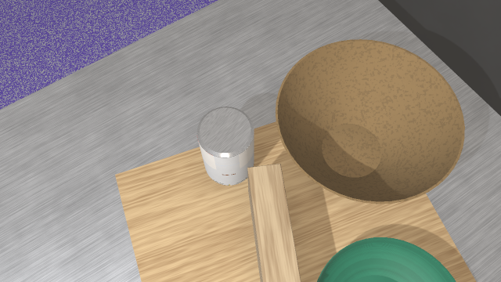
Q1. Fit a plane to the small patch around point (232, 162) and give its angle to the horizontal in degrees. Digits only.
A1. 90

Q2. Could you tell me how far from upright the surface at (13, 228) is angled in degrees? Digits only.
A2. 90

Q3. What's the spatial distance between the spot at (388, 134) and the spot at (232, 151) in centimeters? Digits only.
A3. 26

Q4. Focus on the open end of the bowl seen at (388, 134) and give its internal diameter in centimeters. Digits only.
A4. 24

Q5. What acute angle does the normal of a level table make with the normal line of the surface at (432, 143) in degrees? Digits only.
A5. 58

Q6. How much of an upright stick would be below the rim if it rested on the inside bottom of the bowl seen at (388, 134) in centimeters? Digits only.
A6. 11

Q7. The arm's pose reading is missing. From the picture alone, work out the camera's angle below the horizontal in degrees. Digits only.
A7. 64

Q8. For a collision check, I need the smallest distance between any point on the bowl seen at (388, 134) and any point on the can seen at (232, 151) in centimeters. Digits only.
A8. 3

